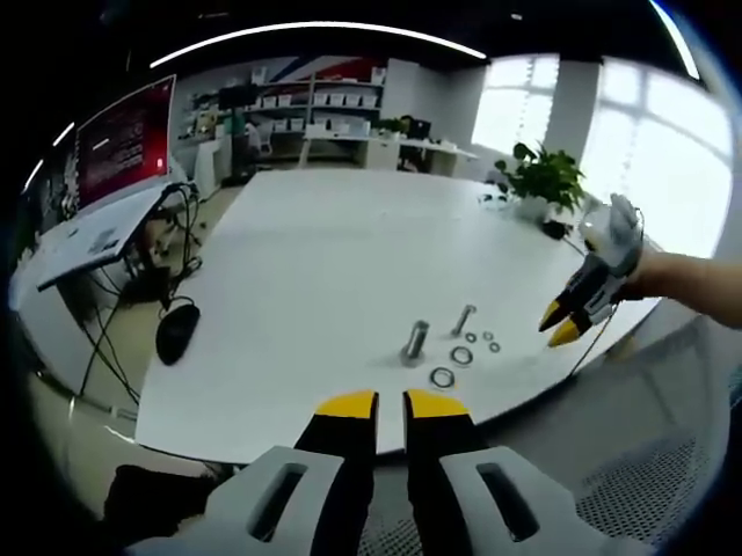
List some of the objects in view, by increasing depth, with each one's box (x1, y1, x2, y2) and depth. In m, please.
metal bolt: [400, 321, 429, 366]; 0.320 m
white desk: [136, 170, 597, 463]; 0.423 m
green potted plant: [494, 142, 584, 222]; 0.793 m
white desk: [298, 127, 479, 177]; 2.865 m
white storage bin: [371, 67, 386, 85]; 3.748 m
white storage bin: [329, 93, 345, 107]; 4.040 m
white storage bin: [345, 94, 361, 107]; 4.093 m
white storage bin: [363, 95, 377, 108]; 4.155 m

